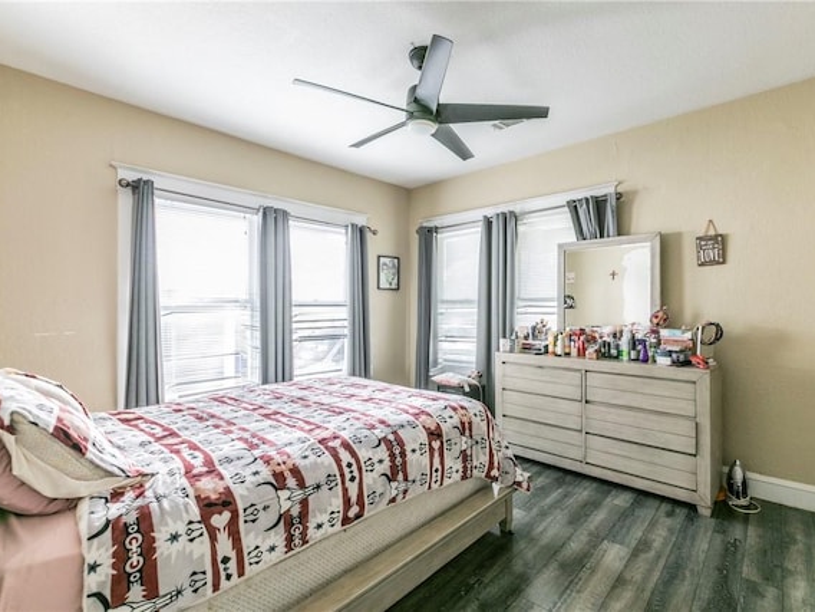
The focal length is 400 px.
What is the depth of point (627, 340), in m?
2.869
